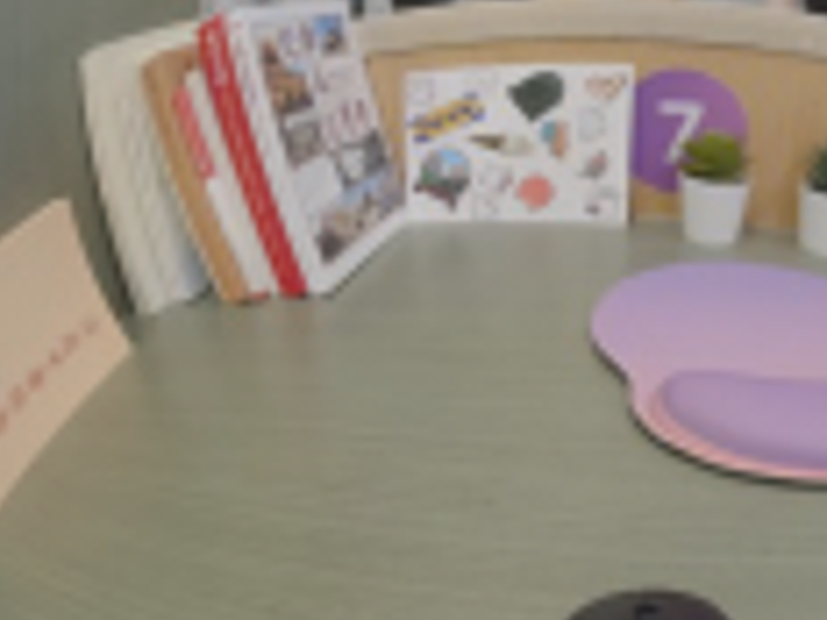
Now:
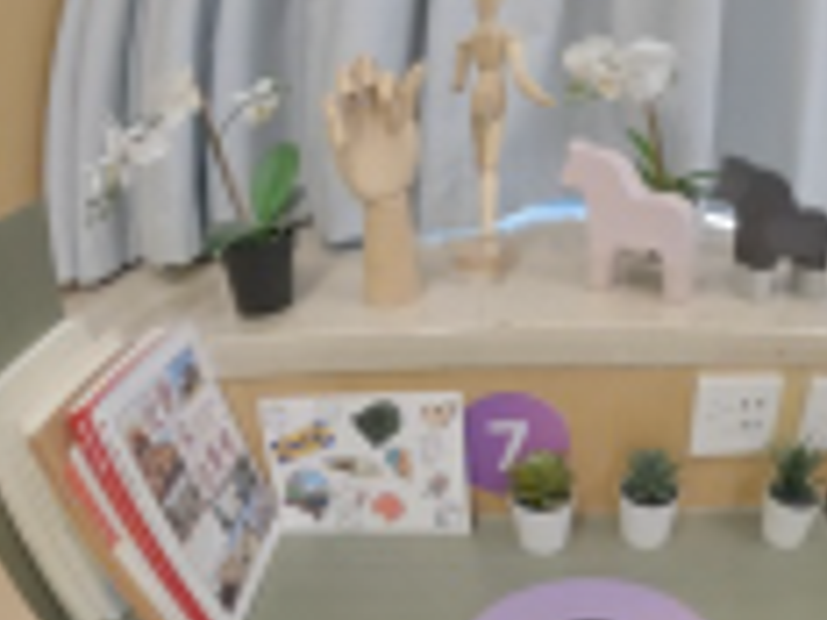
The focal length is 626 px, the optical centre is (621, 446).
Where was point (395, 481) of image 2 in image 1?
[548, 160]
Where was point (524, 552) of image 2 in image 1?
[688, 243]
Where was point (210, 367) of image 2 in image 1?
[357, 41]
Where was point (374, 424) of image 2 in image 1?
[531, 96]
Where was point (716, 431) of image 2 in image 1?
out of view
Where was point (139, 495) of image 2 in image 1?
[255, 106]
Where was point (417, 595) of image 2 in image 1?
[557, 264]
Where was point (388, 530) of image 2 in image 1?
[531, 219]
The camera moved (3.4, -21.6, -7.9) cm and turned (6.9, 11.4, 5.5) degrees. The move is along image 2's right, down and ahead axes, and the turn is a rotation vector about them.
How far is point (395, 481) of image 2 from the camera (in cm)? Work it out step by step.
In image 1: (548, 160)
Lens distortion: too large to triangulate
Estimated depth ≈ 59.7 cm
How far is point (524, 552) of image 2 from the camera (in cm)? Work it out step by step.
In image 1: (688, 243)
Lens distortion: too large to triangulate
Estimated depth ≈ 61.1 cm
